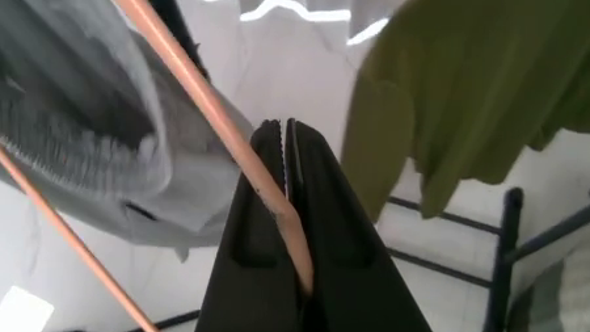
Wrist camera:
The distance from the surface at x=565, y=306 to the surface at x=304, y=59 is 961 millimeters.
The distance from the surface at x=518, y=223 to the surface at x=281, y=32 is 923 millimeters.
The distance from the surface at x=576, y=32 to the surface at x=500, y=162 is 264 millimeters.
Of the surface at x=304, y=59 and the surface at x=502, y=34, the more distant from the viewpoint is the surface at x=304, y=59.
